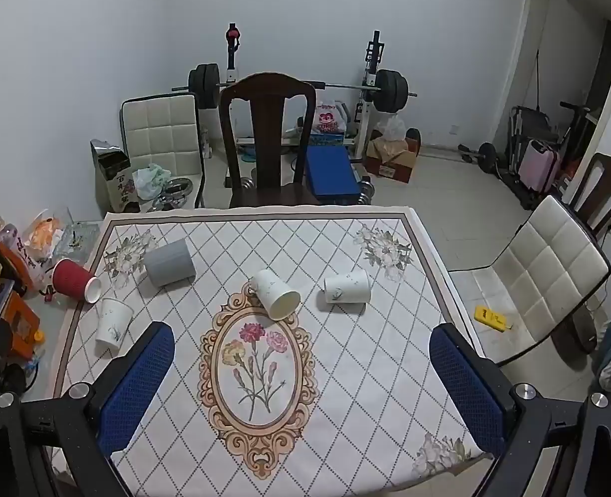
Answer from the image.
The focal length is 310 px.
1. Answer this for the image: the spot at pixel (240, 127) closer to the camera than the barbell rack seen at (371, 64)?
no
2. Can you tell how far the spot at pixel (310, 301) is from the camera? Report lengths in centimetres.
approximately 63.3 centimetres
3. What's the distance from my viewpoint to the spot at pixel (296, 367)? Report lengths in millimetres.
approximately 529 millimetres
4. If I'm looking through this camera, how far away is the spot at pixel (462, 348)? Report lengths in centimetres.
approximately 8.9 centimetres
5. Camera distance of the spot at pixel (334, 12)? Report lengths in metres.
approximately 1.712 metres
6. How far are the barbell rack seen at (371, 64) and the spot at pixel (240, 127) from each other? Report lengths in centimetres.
approximately 115.3 centimetres
